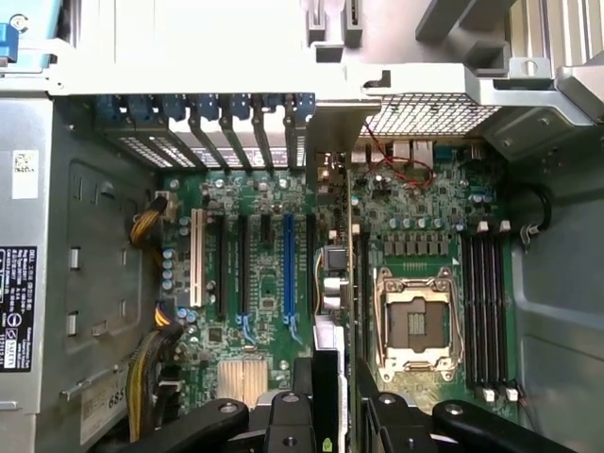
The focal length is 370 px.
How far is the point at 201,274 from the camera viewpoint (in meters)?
0.325

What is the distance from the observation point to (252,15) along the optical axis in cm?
37.9

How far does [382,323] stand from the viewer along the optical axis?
0.336 m

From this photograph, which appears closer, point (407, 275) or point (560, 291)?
point (560, 291)

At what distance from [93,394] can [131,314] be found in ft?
0.216

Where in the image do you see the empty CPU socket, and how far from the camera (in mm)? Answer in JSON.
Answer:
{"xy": [415, 321], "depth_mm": 336}

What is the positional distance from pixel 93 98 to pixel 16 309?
0.126 metres

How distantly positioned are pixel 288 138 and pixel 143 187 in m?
0.143

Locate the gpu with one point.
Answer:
(333,275)

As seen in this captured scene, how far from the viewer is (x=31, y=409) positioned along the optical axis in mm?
186

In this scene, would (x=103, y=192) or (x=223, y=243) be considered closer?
(x=103, y=192)

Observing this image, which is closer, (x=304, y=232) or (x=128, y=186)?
(x=128, y=186)

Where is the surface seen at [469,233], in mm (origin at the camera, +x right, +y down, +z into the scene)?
(152, 2, 335)

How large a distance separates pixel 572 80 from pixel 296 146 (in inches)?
6.80

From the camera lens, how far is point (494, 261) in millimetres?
340

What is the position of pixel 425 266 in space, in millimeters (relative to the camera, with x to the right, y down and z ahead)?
(114, 33, 341)

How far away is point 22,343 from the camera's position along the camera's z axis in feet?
0.617

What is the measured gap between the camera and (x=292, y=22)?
37.7cm

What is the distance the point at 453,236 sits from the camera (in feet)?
1.130
